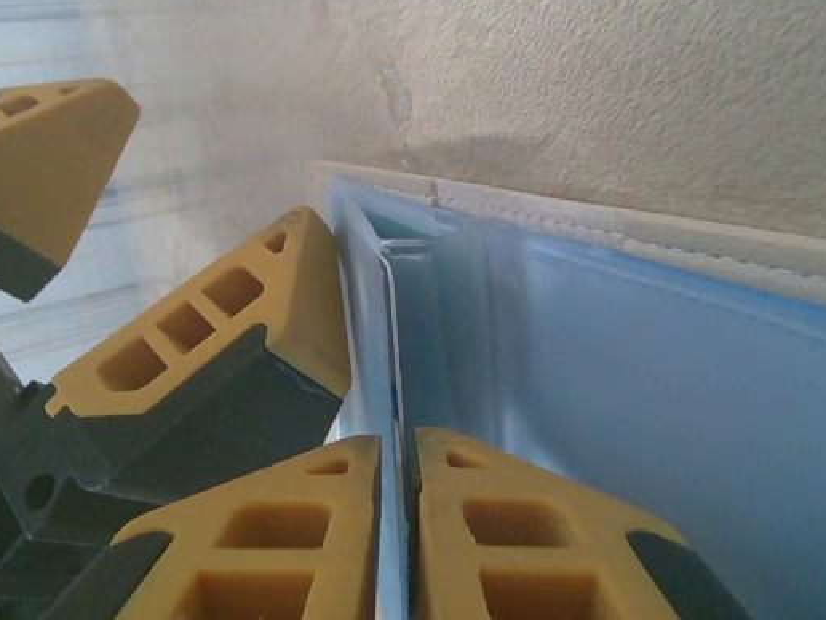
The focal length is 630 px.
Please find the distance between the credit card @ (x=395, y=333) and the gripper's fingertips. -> 2.6cm, roughly.
